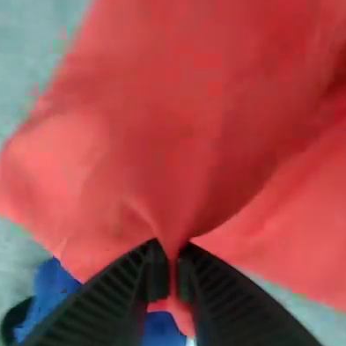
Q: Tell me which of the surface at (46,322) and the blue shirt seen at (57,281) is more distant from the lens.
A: The blue shirt seen at (57,281)
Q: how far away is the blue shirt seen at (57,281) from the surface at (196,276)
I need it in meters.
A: Approx. 0.140m
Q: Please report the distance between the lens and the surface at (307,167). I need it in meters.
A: Approx. 0.189m
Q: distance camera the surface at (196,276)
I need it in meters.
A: Approx. 0.111m
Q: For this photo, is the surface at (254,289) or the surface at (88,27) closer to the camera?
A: The surface at (254,289)
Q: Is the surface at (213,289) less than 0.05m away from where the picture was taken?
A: No
